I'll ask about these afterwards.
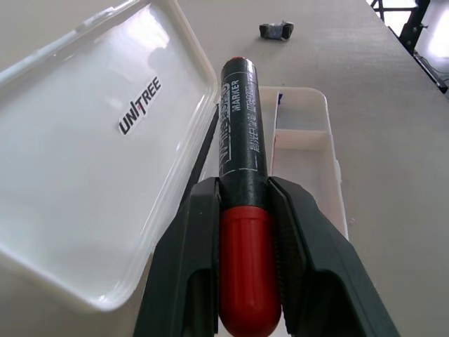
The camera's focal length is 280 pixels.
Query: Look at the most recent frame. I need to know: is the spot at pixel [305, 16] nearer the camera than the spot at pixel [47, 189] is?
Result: No.
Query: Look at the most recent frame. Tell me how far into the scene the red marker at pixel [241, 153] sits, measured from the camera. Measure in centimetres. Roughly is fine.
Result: Somewhere near 10 cm.
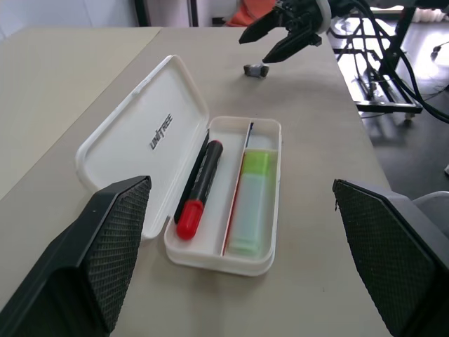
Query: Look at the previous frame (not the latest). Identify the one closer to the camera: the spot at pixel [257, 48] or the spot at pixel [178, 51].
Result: The spot at pixel [178, 51] is nearer.
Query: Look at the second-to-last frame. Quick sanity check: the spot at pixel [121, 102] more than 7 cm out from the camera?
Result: Yes.
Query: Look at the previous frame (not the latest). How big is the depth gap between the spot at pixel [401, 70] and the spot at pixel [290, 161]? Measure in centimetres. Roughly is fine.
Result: The spot at pixel [401, 70] sits 10 cm further back.
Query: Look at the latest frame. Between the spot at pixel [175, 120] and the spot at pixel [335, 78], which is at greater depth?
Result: The spot at pixel [335, 78] lies farther out.
